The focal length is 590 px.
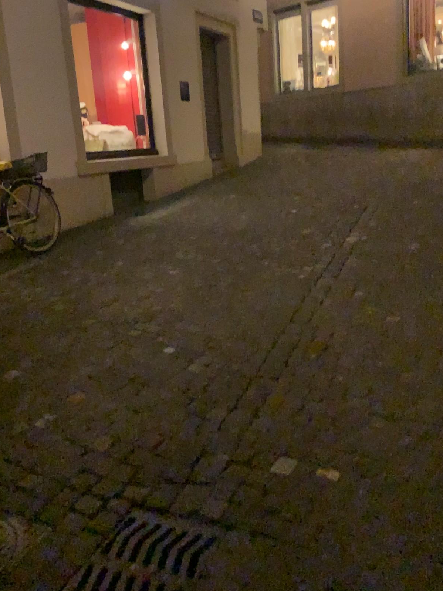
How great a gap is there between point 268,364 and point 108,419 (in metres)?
0.94

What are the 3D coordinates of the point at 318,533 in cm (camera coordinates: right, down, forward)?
(32, 78, 196)

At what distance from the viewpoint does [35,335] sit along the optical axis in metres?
3.77

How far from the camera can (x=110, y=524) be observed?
7.04ft

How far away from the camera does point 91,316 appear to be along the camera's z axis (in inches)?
159

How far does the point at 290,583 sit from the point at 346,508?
37 centimetres

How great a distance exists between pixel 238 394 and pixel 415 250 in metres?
2.68

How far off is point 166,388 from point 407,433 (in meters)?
1.24

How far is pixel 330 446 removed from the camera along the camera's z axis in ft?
7.90

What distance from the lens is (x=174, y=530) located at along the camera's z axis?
82.4 inches

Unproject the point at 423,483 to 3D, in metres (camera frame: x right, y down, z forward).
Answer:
(0.72, 0.66, 2.11)

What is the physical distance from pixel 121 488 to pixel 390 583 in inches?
41.8

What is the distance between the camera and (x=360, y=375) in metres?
2.96

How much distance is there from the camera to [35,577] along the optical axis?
6.34ft

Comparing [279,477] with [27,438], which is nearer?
[279,477]

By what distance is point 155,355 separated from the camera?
3.44 m

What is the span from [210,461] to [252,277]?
238cm

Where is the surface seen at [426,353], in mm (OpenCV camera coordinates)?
(1078, 300, 3088)

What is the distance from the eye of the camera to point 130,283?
4.67 meters
